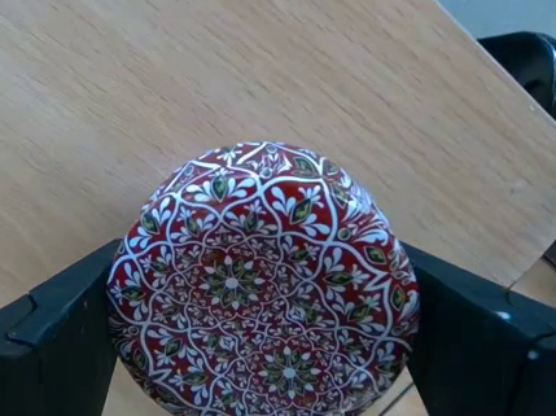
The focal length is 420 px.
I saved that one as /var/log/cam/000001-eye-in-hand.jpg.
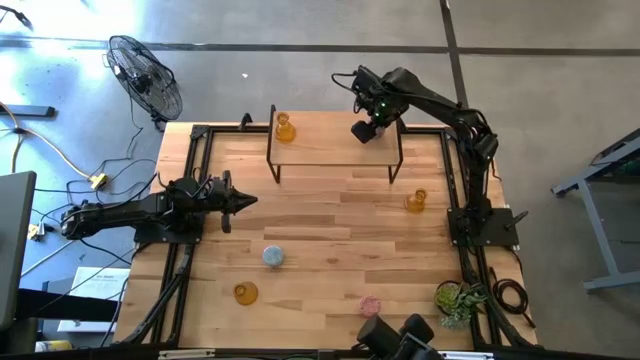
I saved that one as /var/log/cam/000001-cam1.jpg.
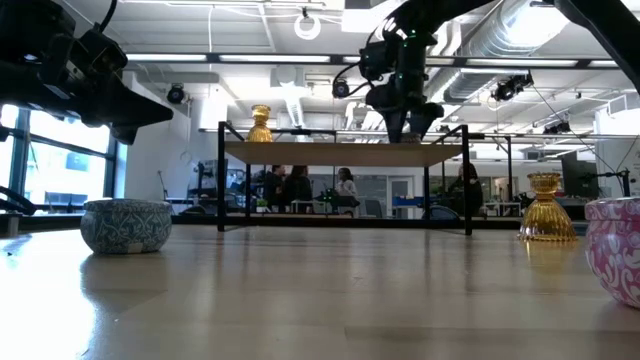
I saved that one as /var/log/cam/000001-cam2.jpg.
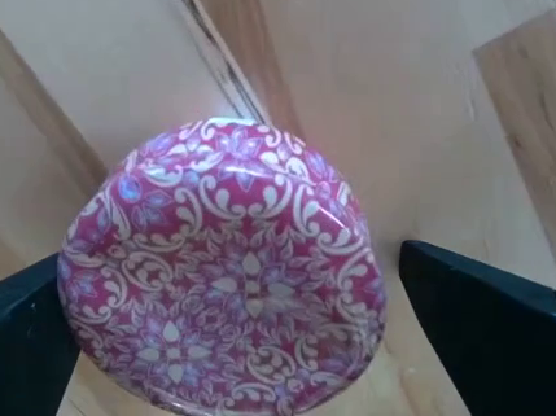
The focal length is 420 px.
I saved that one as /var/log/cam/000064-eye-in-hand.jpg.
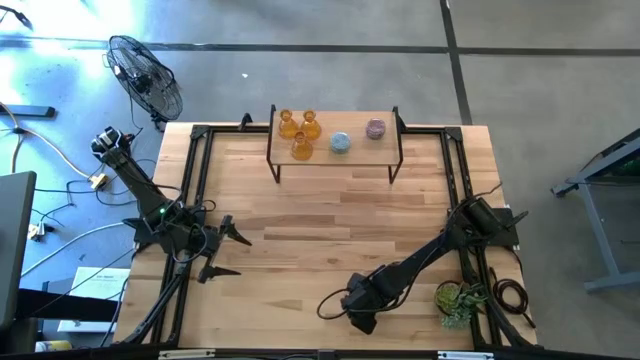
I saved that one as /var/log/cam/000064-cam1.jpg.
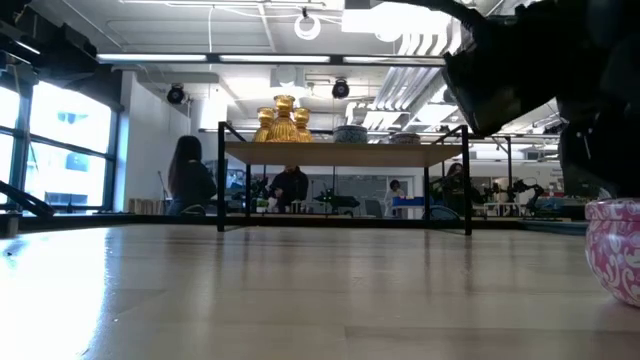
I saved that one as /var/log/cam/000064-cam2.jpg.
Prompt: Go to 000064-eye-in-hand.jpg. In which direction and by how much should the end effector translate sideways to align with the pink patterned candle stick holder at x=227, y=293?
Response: Left 1 centimeter

